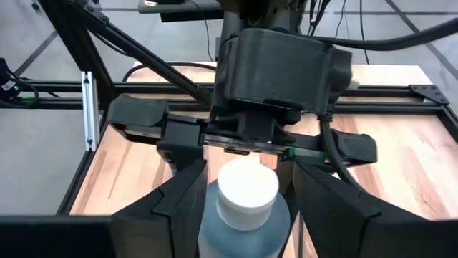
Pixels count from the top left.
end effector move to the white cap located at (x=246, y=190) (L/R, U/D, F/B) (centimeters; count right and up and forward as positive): [-0.3, -0.4, -1.1]
